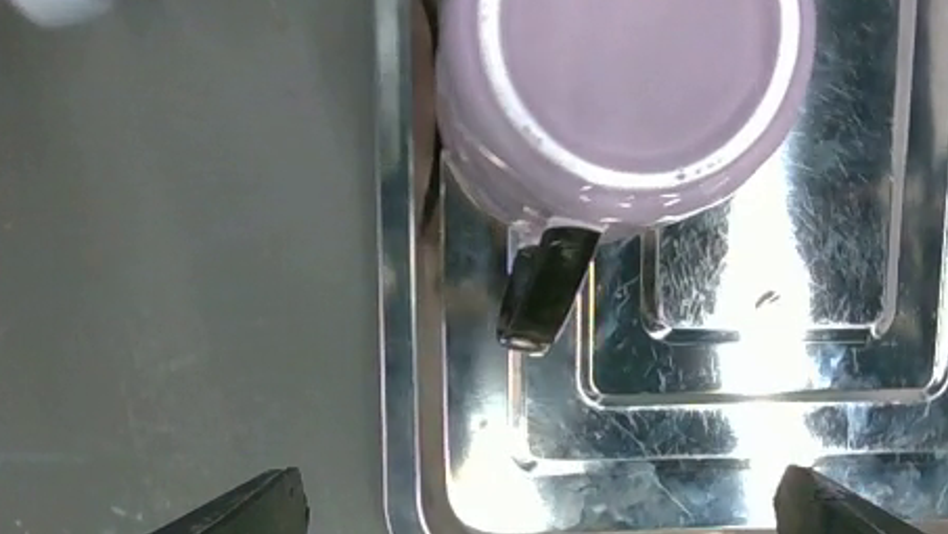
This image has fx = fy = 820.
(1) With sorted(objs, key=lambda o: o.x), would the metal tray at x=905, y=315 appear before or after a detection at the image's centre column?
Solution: After
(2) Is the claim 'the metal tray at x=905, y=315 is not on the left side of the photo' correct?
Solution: Yes
